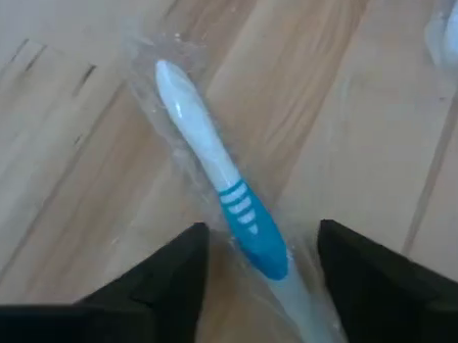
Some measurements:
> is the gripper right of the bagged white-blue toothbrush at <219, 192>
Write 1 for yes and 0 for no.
1
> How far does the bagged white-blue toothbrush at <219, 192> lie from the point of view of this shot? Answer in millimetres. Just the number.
105
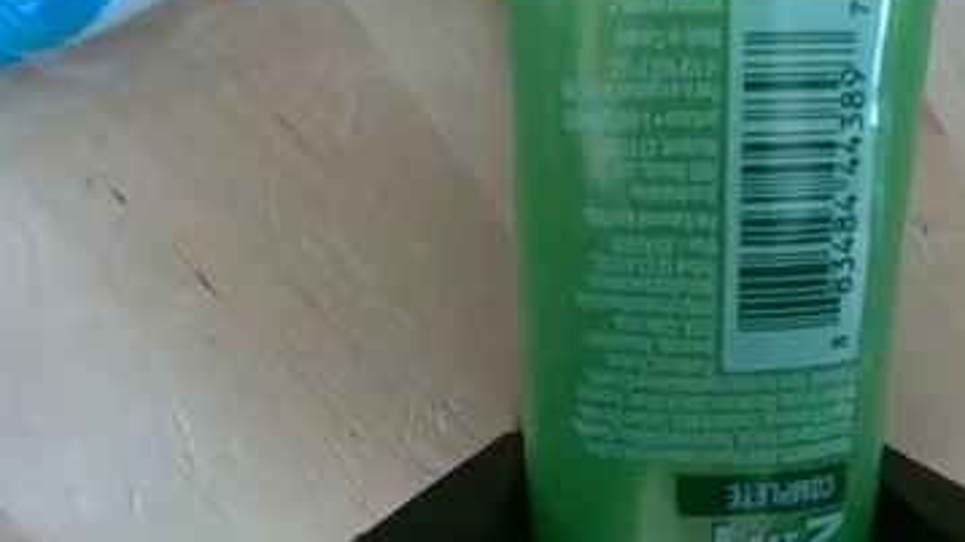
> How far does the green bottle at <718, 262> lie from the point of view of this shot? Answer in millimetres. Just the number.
74
